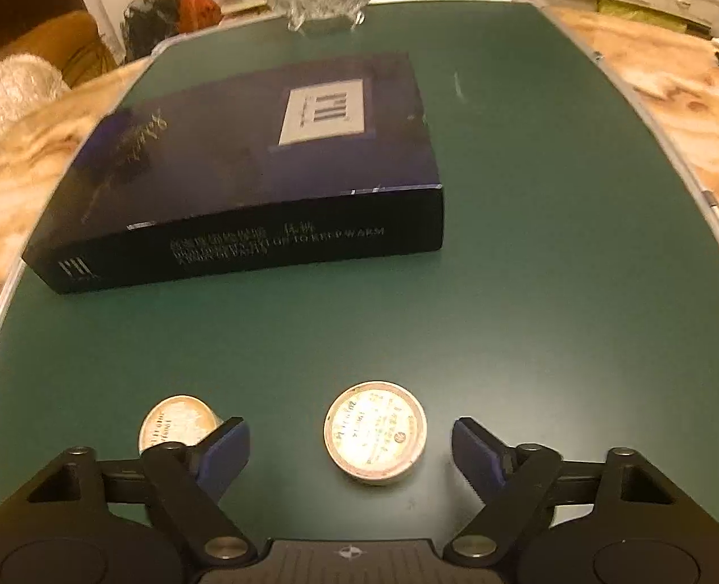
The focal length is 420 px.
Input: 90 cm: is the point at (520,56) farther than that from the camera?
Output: No
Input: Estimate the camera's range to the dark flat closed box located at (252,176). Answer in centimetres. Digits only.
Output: 21.5
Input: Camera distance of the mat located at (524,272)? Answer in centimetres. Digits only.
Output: 21.8
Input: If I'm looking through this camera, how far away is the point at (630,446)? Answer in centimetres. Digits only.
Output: 15.8
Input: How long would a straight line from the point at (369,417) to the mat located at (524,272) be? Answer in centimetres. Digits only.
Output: 11.8
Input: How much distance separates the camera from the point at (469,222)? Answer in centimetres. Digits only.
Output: 24.2
